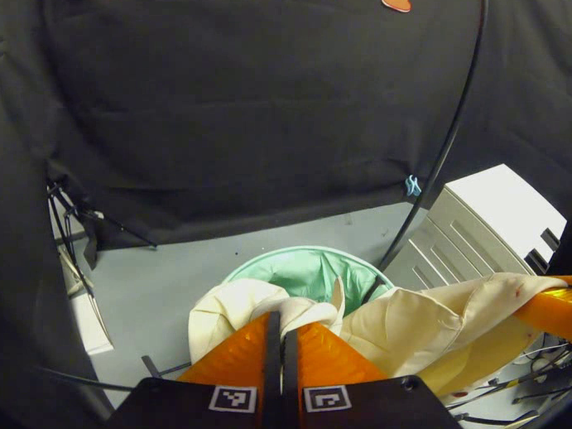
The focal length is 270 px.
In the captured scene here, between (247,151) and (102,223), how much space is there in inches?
25.82

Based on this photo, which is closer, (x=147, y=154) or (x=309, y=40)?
(x=309, y=40)

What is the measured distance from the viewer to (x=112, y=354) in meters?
0.657

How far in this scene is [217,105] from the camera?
0.632 meters

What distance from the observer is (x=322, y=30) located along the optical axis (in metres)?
0.520

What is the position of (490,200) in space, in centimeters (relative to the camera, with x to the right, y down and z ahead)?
(57.8, -3.4, 58.5)

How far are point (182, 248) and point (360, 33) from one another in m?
1.094

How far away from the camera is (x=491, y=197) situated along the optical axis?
1.949ft

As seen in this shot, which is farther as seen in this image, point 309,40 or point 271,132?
point 271,132

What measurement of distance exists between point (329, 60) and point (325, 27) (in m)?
0.111

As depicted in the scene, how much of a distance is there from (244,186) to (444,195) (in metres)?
0.650

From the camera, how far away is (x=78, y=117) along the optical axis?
1.671ft

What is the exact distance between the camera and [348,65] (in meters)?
0.631

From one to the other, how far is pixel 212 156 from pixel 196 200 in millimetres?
223

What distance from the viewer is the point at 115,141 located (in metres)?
0.614

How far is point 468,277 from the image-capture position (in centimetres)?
58.2

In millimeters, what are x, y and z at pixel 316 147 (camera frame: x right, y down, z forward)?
(103, -254, 851)

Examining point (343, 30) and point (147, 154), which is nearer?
point (343, 30)

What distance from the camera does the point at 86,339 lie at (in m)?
0.647

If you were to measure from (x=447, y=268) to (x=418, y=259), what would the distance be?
0.131 meters

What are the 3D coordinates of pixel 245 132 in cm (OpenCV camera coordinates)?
(-11.8, -26.9, 73.1)
